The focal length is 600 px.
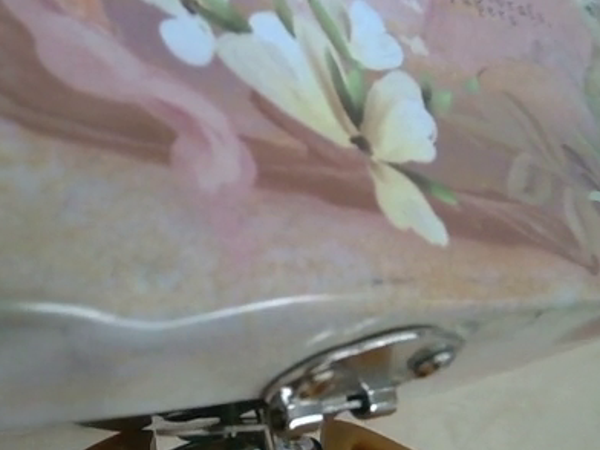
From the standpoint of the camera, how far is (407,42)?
0.07 meters

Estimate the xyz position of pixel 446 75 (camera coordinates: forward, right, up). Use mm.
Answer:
(71, 17, 17)

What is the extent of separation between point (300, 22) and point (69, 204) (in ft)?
0.10

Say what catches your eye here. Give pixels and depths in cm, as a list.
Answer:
- pink tin [205, 104]: 4.6 cm

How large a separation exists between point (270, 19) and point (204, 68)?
1.1 cm

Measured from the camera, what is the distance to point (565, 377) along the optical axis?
28.6 cm

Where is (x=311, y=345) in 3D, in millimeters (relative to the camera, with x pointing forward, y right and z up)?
(52, 1, -10)

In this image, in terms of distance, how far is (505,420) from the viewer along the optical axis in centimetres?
24.8

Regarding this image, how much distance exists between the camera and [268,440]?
68 mm

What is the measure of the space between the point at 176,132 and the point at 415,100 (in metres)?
0.03

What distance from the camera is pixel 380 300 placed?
0.05 m

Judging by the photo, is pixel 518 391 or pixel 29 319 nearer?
pixel 29 319

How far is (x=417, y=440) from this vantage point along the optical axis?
0.693 ft

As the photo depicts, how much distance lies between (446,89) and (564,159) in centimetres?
2.3

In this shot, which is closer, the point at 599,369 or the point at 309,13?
the point at 309,13

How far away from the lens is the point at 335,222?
51mm

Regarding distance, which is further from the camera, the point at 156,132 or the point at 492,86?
the point at 492,86

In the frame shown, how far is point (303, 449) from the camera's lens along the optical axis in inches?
2.85
